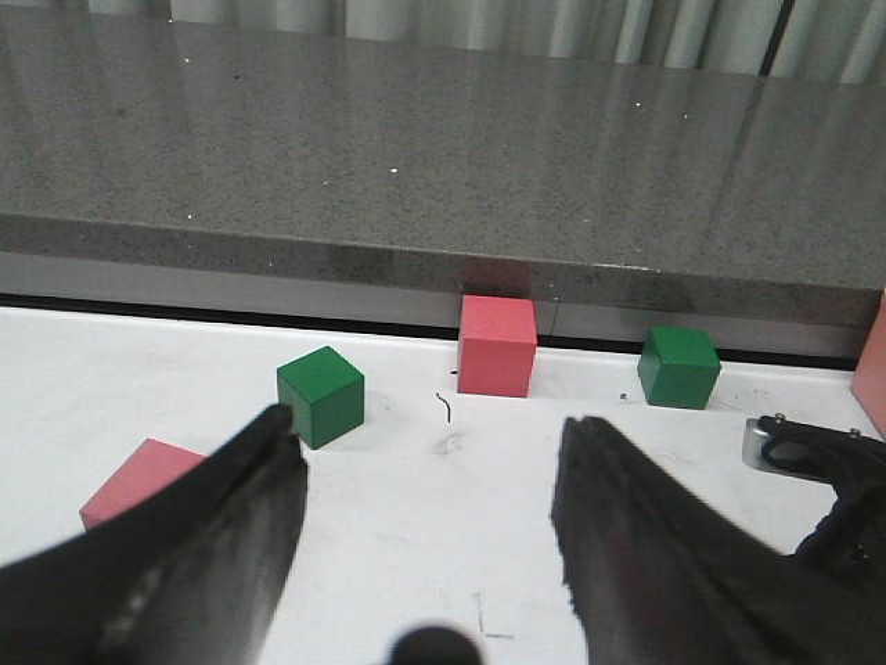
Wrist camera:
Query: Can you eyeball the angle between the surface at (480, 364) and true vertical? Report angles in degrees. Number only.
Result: 2
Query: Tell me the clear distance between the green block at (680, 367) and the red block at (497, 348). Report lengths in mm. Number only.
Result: 97
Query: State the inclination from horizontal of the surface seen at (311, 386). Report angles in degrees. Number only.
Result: 2
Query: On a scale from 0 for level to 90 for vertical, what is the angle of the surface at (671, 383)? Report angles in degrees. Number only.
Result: 89
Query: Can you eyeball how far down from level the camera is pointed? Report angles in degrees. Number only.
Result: 37
